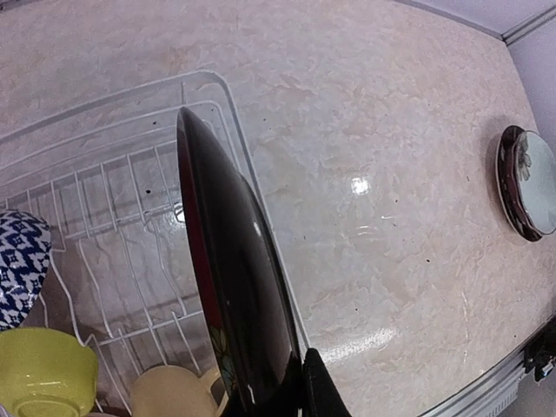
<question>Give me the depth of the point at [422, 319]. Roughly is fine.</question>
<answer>15 inches from the camera.</answer>
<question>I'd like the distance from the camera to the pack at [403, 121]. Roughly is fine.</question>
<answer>I don't see any pack in this image.</answer>
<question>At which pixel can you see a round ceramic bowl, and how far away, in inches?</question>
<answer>[19, 265], 7 inches</answer>
